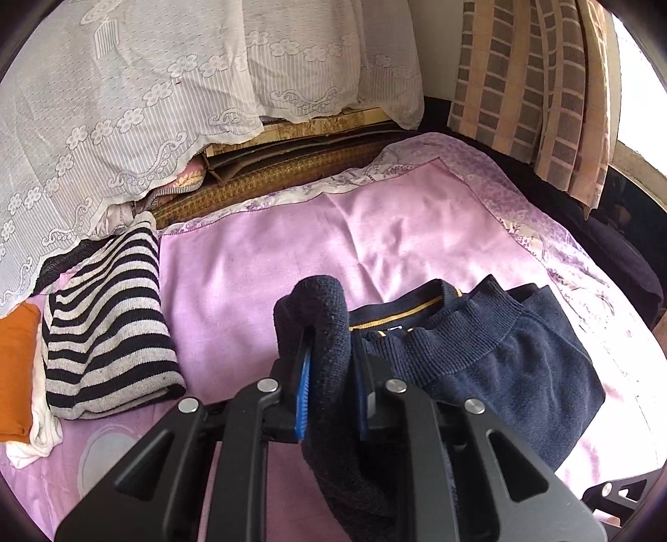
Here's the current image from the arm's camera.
The estimated depth of pixel (364, 77) from the camera is 18.1 in.
In this image, the depth of pixel (276, 184) is roughly 19.2 in.
Pixel (515, 423) lies at a distance from pixel (364, 77) of about 25.9 in.
Relative to the camera, pixel (454, 124) sits at a depth of 17.8 in.
The real-world distance between pixel (454, 124) and pixel (276, 184) is approximately 16.4 in.
